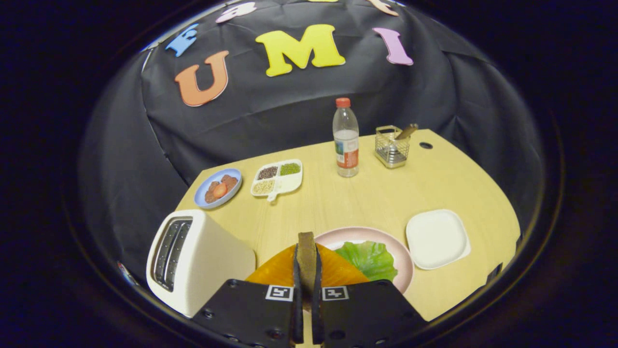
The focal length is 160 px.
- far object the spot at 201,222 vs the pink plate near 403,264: The pink plate near 403,264.
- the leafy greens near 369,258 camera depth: 21.2 cm.
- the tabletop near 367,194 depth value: 36.9 cm.
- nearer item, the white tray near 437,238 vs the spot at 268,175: The white tray near 437,238.
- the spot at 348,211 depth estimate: 33.5 cm.
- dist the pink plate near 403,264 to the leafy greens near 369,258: 6.7 cm.
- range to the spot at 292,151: 62.7 cm.
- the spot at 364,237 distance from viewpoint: 25.9 cm.
